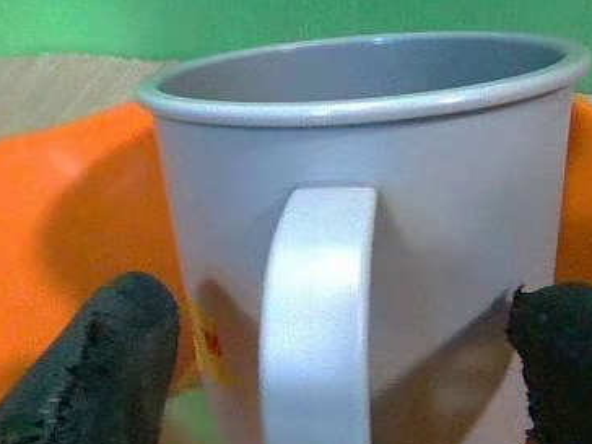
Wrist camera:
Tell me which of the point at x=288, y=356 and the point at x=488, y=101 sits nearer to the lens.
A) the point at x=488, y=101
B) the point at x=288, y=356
B
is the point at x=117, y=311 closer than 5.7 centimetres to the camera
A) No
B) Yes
A
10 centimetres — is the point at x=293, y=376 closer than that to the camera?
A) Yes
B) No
A
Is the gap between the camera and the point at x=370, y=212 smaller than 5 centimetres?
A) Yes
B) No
B
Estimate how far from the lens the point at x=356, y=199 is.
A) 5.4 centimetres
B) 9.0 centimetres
B
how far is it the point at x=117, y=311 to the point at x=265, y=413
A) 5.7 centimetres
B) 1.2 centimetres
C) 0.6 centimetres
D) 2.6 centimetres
D
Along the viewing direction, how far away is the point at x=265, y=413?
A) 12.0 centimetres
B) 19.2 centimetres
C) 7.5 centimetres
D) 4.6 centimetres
C
